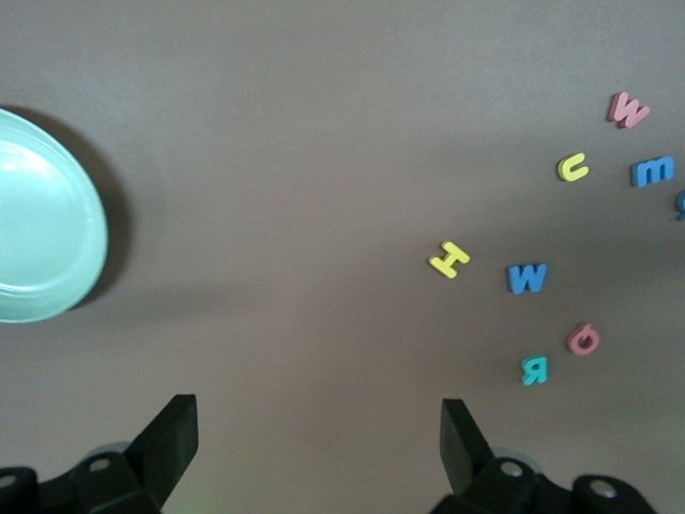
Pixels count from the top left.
Q: In image coordinates, is the end effector's position left of the blue plate at (54, 225)? Reply YES or NO.
A: NO
Q: Assuming the camera doesn't move, which way should the blue letter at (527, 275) be pushed sideways so it sits in the horizontal centre of the image?
A: left
